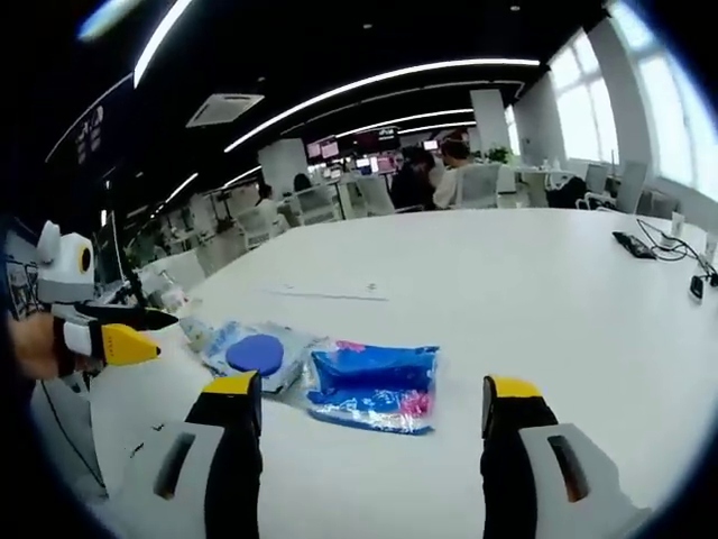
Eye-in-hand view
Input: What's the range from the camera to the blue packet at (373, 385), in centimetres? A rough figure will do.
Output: Around 22 centimetres
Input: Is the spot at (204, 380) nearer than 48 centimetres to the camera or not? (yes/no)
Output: Yes
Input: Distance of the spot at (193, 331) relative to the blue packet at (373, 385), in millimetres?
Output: Around 317 millimetres
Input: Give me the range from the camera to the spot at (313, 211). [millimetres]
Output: Around 2852 millimetres
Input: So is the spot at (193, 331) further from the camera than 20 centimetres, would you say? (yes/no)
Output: Yes
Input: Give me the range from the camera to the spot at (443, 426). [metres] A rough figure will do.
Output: Around 0.17 metres
